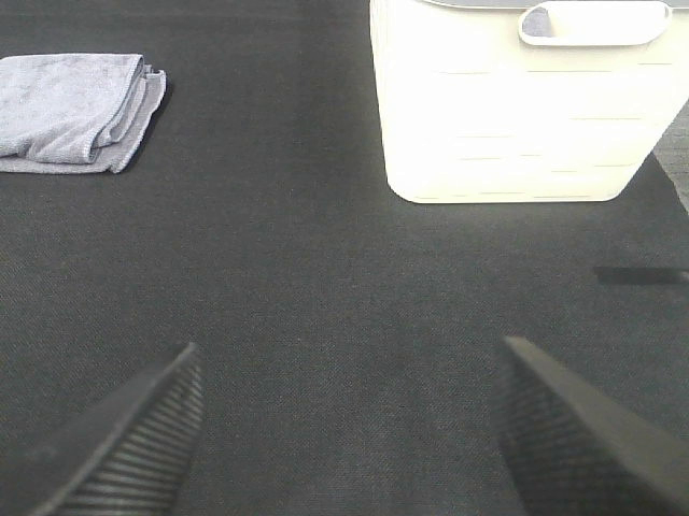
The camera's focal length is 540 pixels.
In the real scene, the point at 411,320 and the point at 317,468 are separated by 127 mm, point to point.
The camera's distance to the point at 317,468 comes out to 338 mm.
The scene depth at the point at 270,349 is 390 mm.
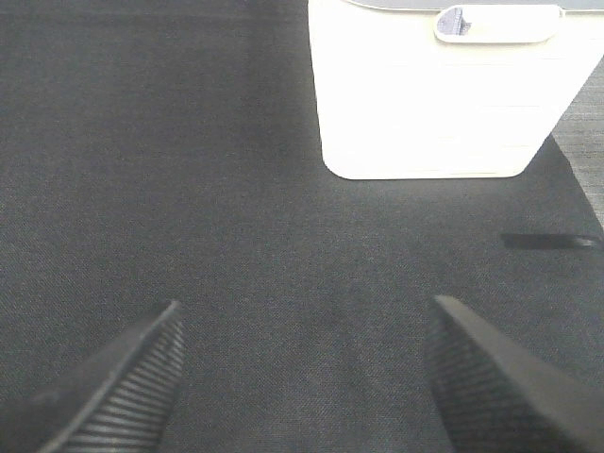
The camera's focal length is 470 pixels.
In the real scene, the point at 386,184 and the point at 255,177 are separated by 136 mm, point to point.
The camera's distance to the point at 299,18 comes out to 706 mm.
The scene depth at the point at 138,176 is 485 mm.
